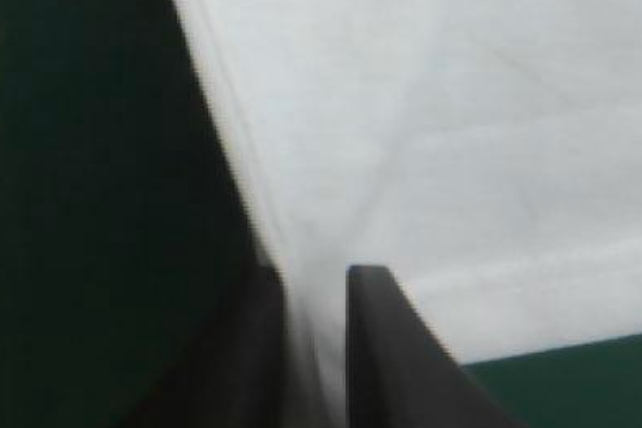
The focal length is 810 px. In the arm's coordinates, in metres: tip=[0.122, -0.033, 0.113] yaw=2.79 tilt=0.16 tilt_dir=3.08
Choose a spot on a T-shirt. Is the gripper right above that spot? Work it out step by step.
T-shirt: at (515, 35)
Going straight down, the gripper lands at: (292, 226)
Gap right in the picture ~ 0.046 m
Gap up in the picture ~ 0.032 m
Picture right, in the arm's axes = (cos(yaw), sin(yaw)) = (cos(2.79), sin(2.79)) = (-0.939, 0.344)
Picture up, in the arm's axes = (-sin(yaw), cos(yaw)) = (-0.344, -0.939)
Move = gap right * picture right + gap up * picture up = 0.046 * (-0.939, 0.344) + 0.032 * (-0.344, -0.939) = (-0.054, -0.014) m
Target = tip + move = (0.122, -0.033) + (-0.054, -0.014) = (0.068, -0.047) m
Length of the move = sqrt((-0.054)**2 + (-0.014)**2) = 0.056 m
Lined up (within 0.02 m)? 0.056 >= 0.02, so no
